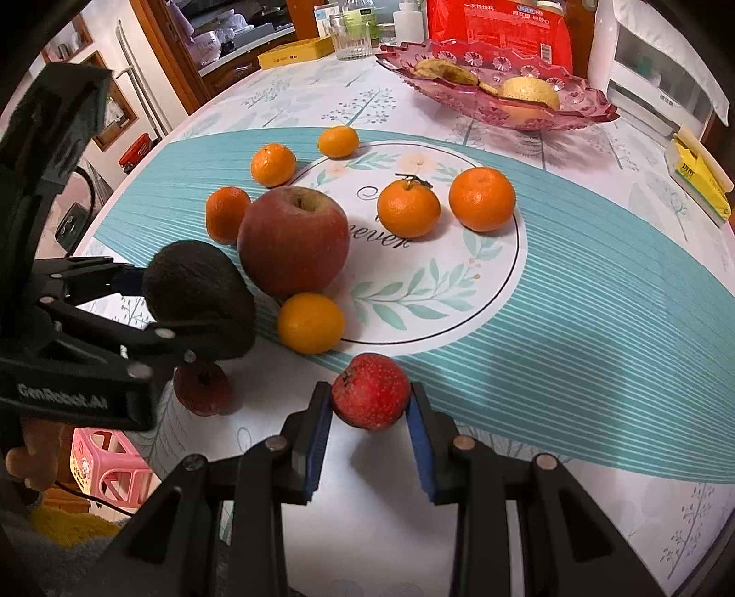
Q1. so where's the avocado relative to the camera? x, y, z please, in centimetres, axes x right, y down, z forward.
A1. (-7.9, -0.8, 11.3)

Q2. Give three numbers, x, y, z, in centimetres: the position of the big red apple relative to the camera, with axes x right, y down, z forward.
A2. (-3.6, -3.6, 13.1)

